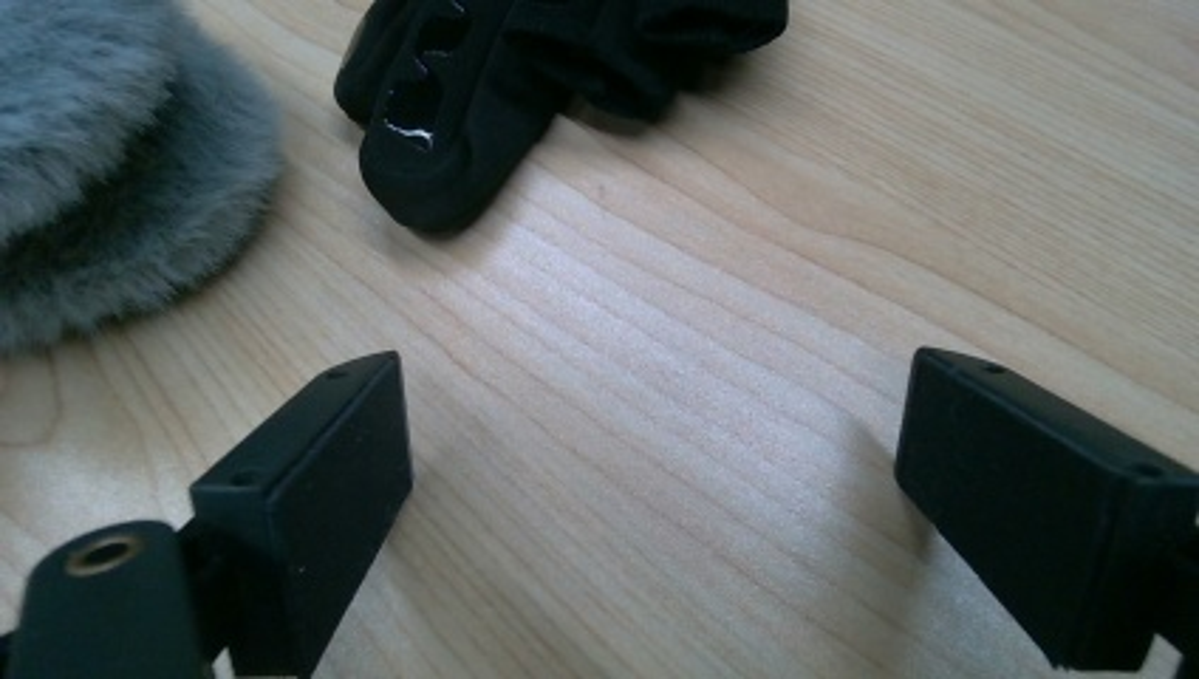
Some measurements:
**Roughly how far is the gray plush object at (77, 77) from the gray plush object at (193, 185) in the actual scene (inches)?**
0.8 inches.

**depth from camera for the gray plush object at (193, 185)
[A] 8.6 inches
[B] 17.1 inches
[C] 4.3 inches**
C

